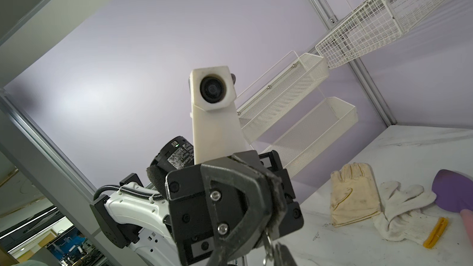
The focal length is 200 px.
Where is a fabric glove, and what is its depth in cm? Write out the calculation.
Location: (354, 207)
Opposite edges: (331, 198), (375, 186)
Size in pixels = sqrt((375 - 331)**2 + (198 - 186)**2) = 46 px
Real size ~ 12.8 cm
Distance = focal length * real size / size in pixels = 200 * 12.8 / 46 = 55.7 cm
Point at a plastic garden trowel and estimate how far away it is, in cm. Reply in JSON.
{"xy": [459, 194], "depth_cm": 39.8}
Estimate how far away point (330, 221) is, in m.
0.582
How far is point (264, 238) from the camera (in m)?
0.113
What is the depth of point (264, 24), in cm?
71.0
